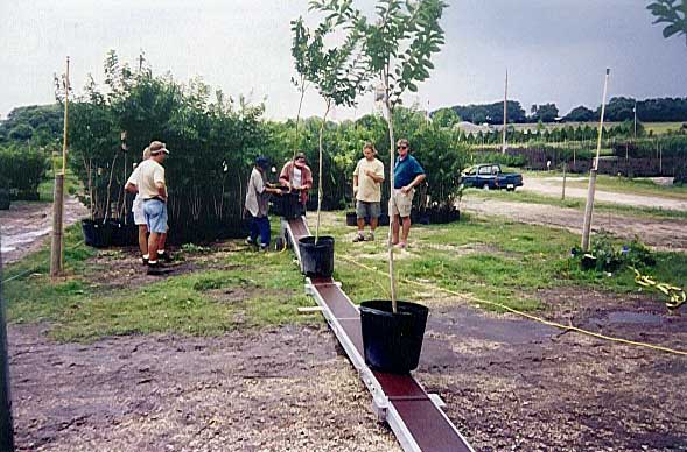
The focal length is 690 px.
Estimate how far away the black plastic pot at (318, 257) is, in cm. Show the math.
Edge pixels: (314, 236), (314, 278)
Physical size: about 34.6 cm
Size in pixels = 278 - 236 = 42 px
Depth = focal length * physical size / size in pixels = 690 * 34.6 / 42 = 568.4 cm
